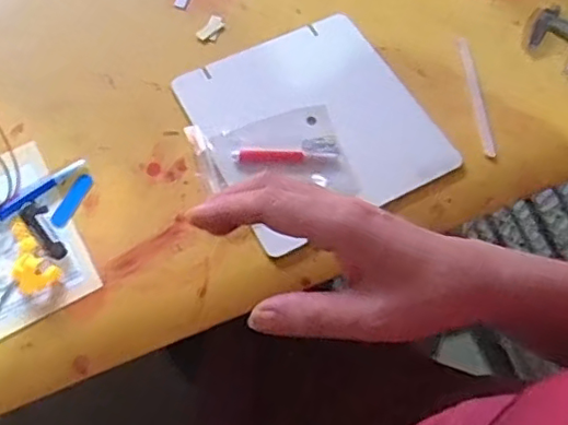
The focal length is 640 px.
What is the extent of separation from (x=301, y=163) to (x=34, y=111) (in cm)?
22.8

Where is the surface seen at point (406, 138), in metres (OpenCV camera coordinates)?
(0.099, -0.063, 0.539)

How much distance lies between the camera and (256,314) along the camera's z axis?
35.6cm

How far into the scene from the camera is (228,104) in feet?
1.72

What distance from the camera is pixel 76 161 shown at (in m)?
0.49

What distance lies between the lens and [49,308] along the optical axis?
45.0cm

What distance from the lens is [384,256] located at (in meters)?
0.34

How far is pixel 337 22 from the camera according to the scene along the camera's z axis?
0.58 m

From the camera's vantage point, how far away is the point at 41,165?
0.49m

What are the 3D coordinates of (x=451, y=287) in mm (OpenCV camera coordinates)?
(85, 37, 355)

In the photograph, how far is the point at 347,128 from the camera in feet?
1.75

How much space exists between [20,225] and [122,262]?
82 mm

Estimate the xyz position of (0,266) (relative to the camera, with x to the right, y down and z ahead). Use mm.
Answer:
(-206, 39, 454)

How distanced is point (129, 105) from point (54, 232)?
127mm

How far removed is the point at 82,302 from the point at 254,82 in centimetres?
22.6

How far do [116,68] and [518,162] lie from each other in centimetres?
34.6

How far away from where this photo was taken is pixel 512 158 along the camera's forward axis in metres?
0.54

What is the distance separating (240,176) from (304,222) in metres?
0.17
